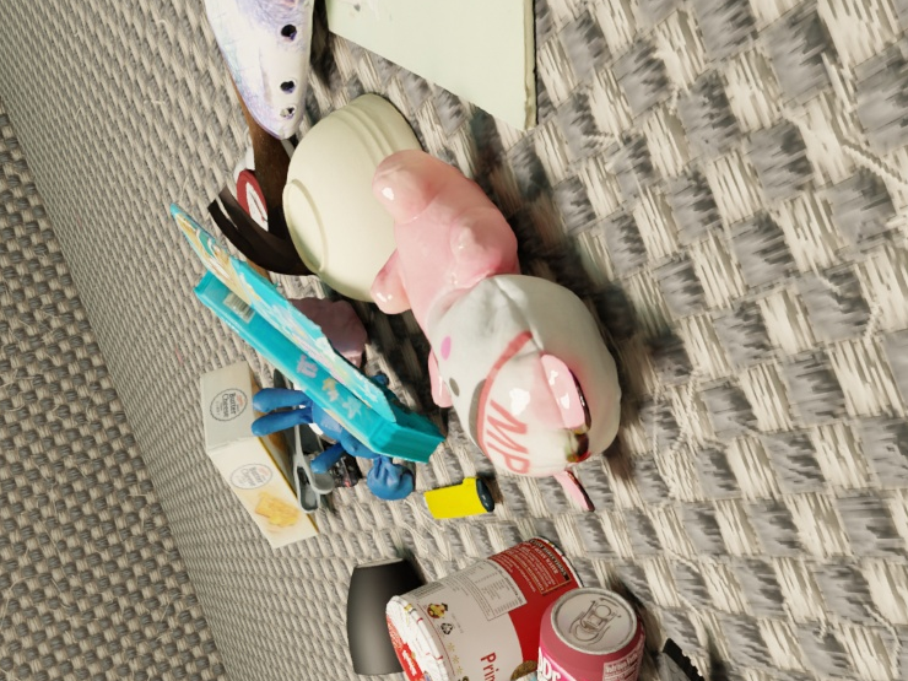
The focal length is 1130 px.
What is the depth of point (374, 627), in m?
1.058
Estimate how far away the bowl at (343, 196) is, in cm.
80.4
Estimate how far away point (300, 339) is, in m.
0.839
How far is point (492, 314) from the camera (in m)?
0.605
